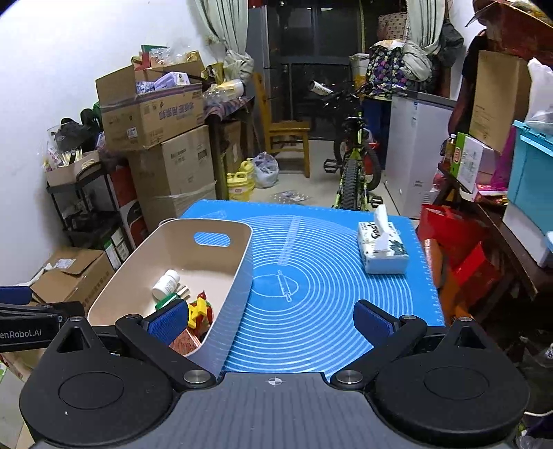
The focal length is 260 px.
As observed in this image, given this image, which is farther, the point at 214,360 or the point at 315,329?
the point at 315,329

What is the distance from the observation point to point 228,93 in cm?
145.3

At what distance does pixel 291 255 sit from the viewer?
0.593m

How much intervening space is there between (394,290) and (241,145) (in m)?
1.695

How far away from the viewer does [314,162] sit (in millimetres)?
2513

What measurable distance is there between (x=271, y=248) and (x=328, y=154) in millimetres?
2378

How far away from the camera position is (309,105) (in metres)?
2.939

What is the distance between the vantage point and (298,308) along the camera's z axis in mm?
463

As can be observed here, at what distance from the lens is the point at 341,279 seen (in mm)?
522

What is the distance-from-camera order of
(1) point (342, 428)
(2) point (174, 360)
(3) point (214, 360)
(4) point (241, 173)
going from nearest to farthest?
(1) point (342, 428)
(2) point (174, 360)
(3) point (214, 360)
(4) point (241, 173)

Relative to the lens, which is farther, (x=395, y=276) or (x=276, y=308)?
(x=395, y=276)

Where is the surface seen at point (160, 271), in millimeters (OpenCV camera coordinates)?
(-239, 59, 499)

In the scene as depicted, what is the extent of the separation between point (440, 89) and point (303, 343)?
230.6 cm

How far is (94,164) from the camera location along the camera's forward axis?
0.935 m

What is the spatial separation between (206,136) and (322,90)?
2.584 ft

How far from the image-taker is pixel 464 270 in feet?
2.694

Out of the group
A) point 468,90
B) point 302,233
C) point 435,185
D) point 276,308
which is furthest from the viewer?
point 435,185

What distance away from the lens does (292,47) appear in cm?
249.2

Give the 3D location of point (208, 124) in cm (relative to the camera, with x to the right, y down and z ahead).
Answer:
(-37.0, -66.3, 130.0)

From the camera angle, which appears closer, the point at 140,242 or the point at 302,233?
the point at 302,233

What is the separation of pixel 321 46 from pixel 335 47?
0.582 feet

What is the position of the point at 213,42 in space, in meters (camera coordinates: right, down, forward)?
(-0.510, -1.645, 1.599)

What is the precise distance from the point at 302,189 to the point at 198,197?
931mm
